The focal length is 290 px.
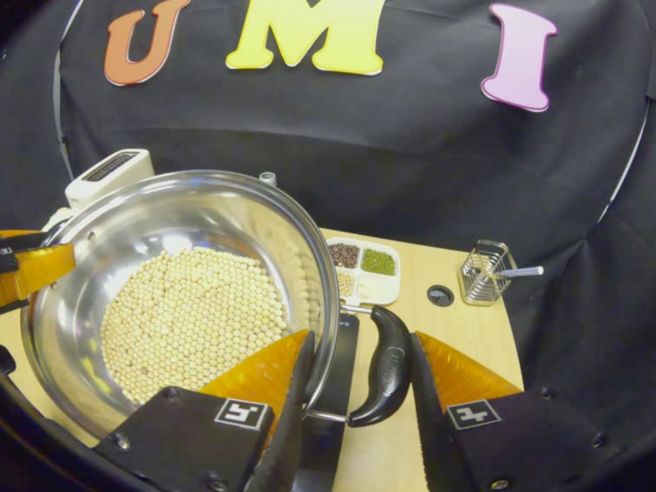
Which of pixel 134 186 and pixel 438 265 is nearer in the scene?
pixel 134 186

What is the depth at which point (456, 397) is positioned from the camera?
75 mm

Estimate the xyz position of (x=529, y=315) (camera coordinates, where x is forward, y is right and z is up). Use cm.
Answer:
(81.7, 73.5, -31.3)

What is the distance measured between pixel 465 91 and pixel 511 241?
484 millimetres

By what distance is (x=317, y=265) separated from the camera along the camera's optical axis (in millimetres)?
167

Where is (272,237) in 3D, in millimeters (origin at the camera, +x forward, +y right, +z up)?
(214, -43, 7)

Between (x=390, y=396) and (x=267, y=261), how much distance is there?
0.502ft

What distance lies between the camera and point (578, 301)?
59.0 cm

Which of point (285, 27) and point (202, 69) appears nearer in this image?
point (285, 27)

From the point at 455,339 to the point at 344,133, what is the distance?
52.8cm

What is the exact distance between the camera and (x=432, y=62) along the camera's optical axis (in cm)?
43.2

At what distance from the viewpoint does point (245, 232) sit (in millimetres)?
231

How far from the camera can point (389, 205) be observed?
2.267 feet

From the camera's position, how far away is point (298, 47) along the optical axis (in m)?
0.464

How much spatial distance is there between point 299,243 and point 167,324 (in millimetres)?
138

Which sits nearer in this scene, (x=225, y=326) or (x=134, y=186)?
(x=225, y=326)

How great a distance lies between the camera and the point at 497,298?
441 mm

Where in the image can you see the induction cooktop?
[319, 460]
